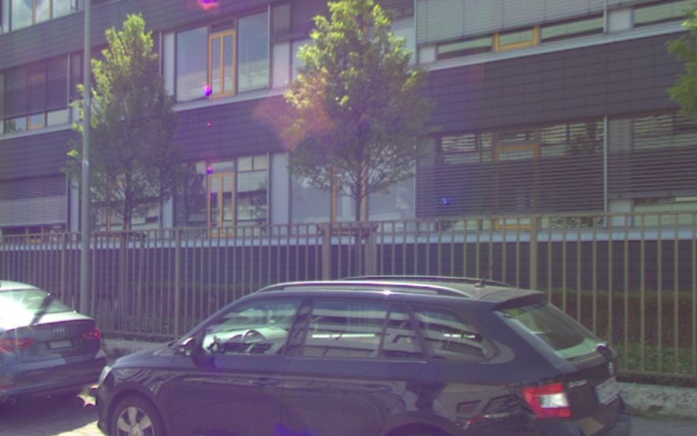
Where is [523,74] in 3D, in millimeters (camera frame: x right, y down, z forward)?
(3541, -2881, 17489)

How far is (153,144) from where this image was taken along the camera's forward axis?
13549mm

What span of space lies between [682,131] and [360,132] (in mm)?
8045

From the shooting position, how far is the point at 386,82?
36.2ft

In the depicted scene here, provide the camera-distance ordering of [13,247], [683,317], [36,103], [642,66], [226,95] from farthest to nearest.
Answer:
[36,103]
[226,95]
[642,66]
[13,247]
[683,317]

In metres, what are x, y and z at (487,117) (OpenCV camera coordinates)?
(2.89, -2.09, 17.83)

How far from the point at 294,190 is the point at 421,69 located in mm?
9775

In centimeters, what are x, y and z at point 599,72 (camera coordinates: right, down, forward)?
(481, -277, 1682)

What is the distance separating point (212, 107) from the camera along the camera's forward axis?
21.4 m

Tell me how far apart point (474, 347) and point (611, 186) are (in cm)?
1264

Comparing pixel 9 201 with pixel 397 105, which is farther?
pixel 9 201

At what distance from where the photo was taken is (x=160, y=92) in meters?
14.0

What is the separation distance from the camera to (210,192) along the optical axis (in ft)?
71.4

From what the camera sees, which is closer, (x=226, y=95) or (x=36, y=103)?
(x=226, y=95)

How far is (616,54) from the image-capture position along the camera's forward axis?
16.7 meters

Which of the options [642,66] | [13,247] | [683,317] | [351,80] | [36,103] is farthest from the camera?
[36,103]

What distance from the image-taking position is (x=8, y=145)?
2565cm

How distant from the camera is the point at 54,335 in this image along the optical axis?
304 inches

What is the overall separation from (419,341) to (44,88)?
2326 cm

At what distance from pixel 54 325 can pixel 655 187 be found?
12.4m

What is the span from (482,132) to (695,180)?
4199mm

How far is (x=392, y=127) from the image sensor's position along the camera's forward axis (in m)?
10.7

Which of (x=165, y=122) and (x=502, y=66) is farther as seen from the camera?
(x=502, y=66)
